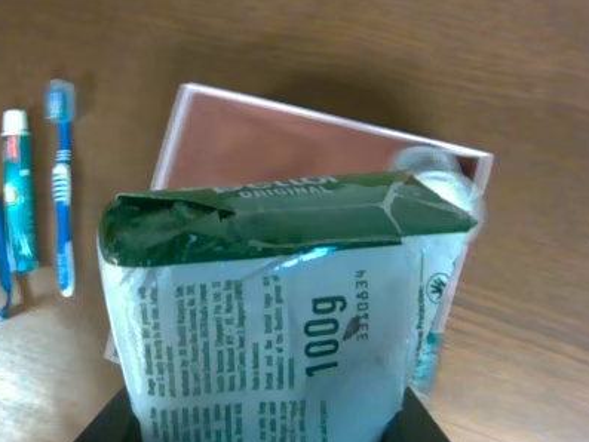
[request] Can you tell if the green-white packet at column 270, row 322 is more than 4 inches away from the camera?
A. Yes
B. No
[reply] B
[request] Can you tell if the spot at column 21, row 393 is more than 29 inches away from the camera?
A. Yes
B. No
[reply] B
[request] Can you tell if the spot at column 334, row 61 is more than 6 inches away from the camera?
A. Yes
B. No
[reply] A
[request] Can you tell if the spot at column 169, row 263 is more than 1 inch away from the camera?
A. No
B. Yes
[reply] B
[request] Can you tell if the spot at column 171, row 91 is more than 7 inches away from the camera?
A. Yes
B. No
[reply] A
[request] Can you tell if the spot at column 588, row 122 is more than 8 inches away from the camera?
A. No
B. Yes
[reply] B
